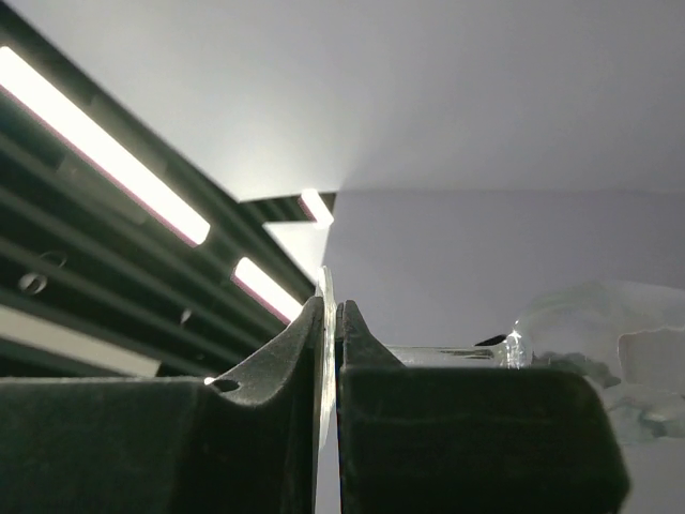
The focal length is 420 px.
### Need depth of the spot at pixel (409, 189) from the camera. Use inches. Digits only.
40.9

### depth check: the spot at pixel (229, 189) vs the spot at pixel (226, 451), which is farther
spot at pixel (229, 189)

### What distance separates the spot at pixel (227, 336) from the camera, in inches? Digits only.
109.8

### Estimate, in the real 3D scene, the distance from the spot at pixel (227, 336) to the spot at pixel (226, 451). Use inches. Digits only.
114.9

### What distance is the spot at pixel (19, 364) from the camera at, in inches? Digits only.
69.0

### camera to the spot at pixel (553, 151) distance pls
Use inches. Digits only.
32.3

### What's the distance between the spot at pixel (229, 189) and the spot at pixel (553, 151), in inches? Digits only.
32.8

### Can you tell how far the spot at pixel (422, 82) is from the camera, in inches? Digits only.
28.5

